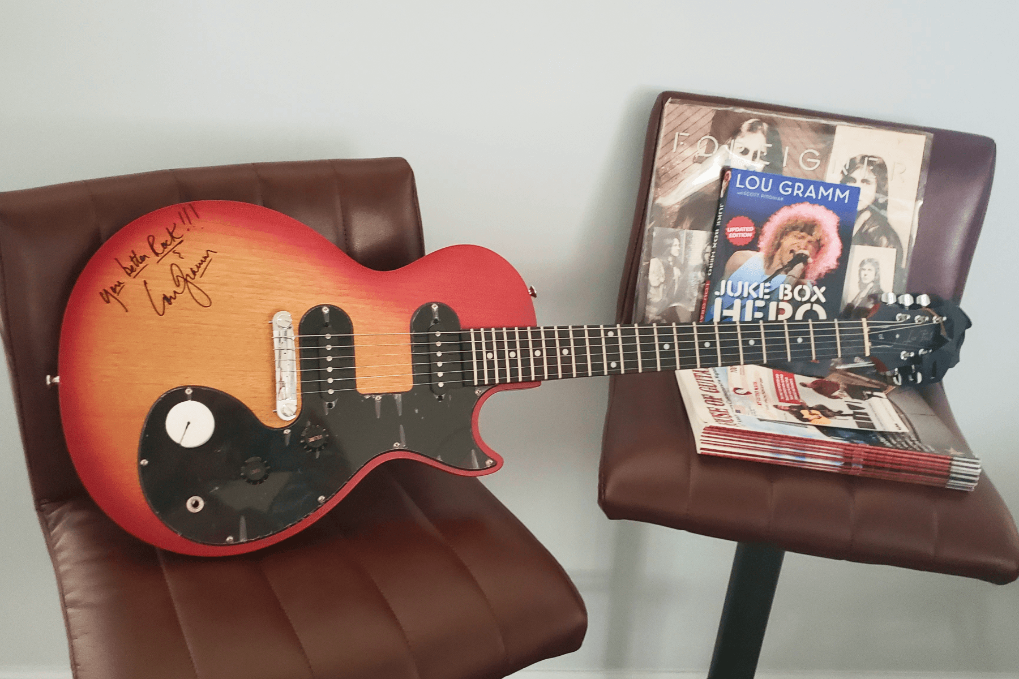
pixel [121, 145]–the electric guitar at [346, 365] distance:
40.2 cm
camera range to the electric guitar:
85.5 cm
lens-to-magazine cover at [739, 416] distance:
92.1 cm
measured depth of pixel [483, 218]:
110.3 cm
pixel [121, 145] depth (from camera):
100.5 cm
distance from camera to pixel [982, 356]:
118.8 cm
